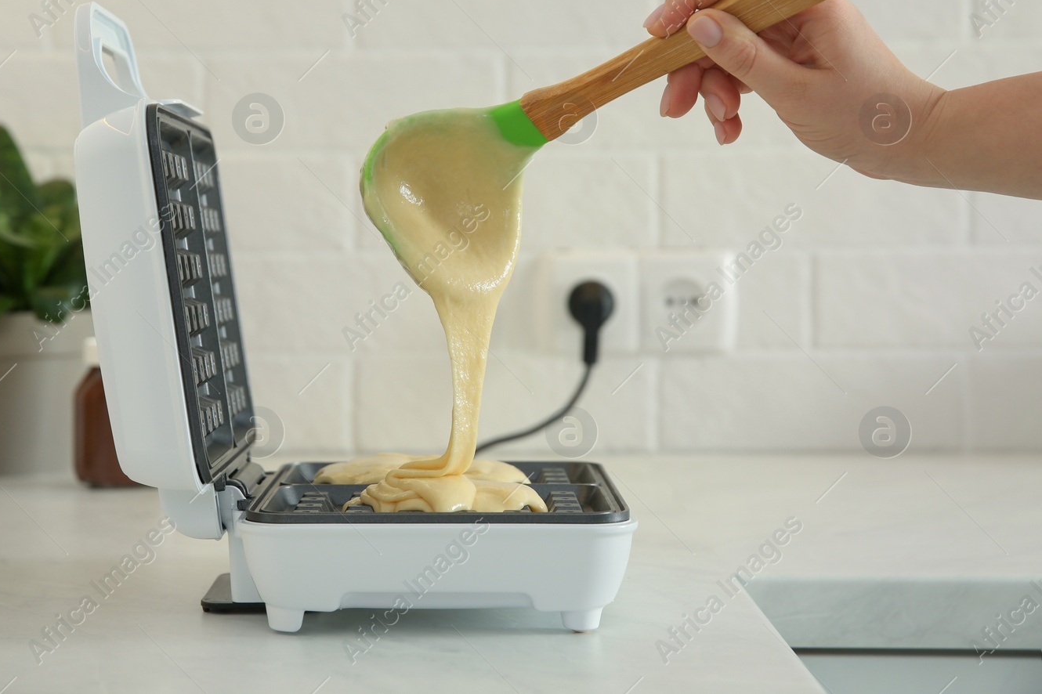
**Please tell me the depth of the white flower pot at (7, 396) as seen from the camera. (Unit: metres)**
About 1.099 m

**Please tell me the depth of the waffle maker at (216, 410) as seen from the camera. (Unit: metres)**
About 0.810 m

**Please tell me the depth of the brown glass bottle at (95, 436) as seen from the camera. (Unit: metres)**
About 1.065 m

**Please tell me the depth of the black power cord at (592, 322) as seen from the camera. (Unit: metres)**
About 1.130 m

